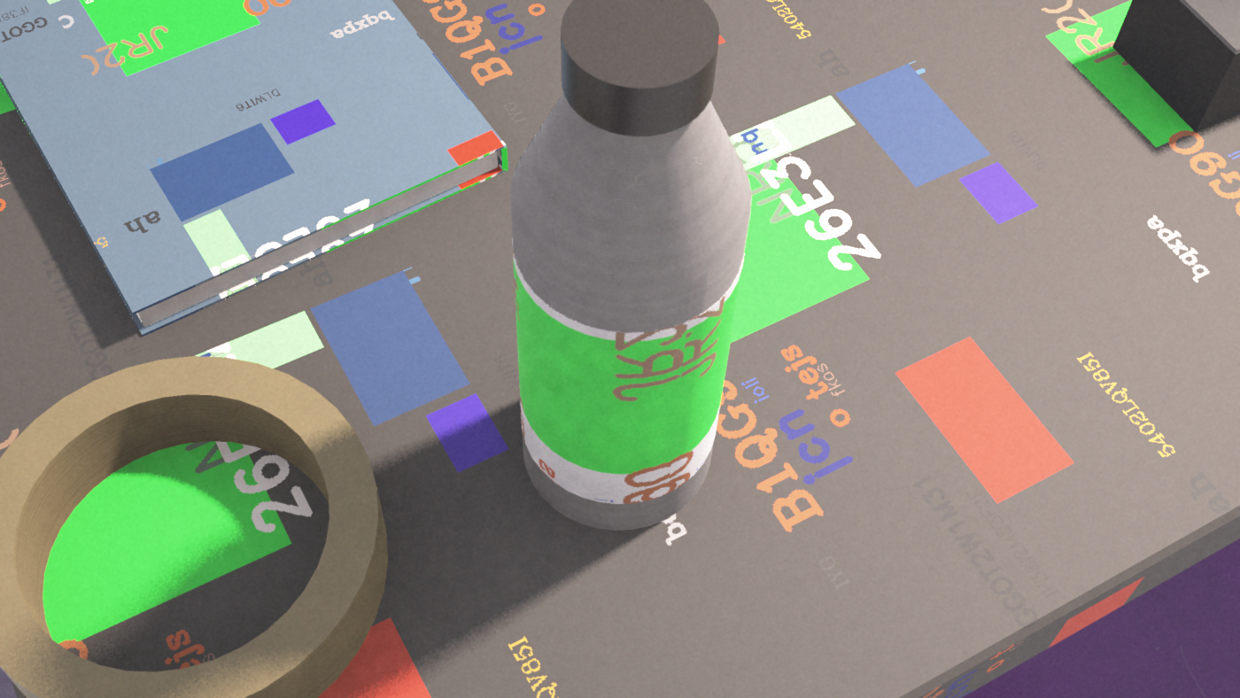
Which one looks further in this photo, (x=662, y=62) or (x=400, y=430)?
(x=400, y=430)

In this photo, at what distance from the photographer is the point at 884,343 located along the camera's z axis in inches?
16.86

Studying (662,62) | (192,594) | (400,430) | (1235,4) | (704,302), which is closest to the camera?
(662,62)

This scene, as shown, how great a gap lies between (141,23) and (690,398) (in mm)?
244

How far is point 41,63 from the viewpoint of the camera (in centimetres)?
46.4

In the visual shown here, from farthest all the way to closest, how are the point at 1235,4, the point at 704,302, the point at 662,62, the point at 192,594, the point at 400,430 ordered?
the point at 1235,4, the point at 400,430, the point at 192,594, the point at 704,302, the point at 662,62

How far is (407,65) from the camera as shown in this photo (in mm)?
468

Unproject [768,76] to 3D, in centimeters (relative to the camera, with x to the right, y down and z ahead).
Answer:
(4.9, -9.0, 48.7)

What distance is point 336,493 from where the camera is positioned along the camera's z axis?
0.368m

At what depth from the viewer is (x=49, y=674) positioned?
1.115 feet

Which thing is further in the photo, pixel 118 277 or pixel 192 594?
pixel 118 277

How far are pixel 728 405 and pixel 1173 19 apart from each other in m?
0.195

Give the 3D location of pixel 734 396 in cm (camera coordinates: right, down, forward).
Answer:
(3.2, 1.3, 41.6)

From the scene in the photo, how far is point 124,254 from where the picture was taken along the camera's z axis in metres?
0.423

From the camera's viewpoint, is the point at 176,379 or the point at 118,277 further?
the point at 118,277

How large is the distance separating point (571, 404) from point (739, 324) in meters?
0.099

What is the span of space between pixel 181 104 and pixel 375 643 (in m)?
0.188

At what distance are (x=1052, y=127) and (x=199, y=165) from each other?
0.270 metres

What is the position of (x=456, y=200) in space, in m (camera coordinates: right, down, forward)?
(-0.050, -0.046, 0.453)

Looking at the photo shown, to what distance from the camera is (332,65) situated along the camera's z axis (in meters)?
0.467

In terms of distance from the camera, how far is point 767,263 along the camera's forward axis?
0.443 metres

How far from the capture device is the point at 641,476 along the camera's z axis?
0.369m

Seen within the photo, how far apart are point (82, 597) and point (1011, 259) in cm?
28.1
